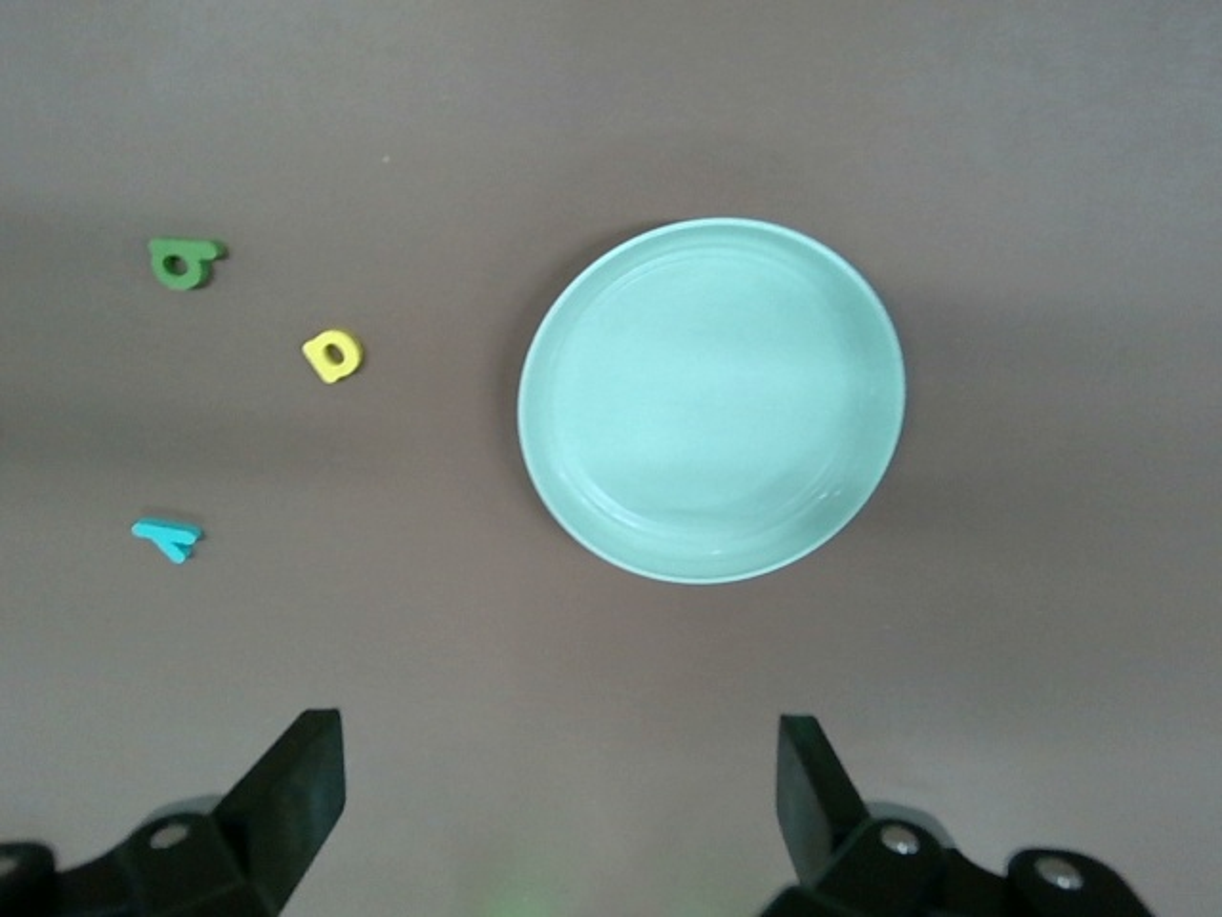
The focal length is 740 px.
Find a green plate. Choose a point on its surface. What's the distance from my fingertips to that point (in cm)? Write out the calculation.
Where the fingertips would meet: at (567, 730), depth ≈ 16.4 cm
Green plate: at (711, 396), depth ≈ 39.7 cm
Ahead = object depth - fingertip depth = 39.7 - 16.4 = 23.3 cm
Right of the fingertips ≈ 6.2 cm
Down from the fingertips ≈ -9.5 cm
Distance = sqrt(ahead^2 + right^2 + down^2) = sqrt(23.3^2 + 6.2^2 + (-9.5)^2) = 25.9 cm
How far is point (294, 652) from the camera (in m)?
0.465
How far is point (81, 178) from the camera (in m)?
0.352
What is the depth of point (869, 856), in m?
0.101
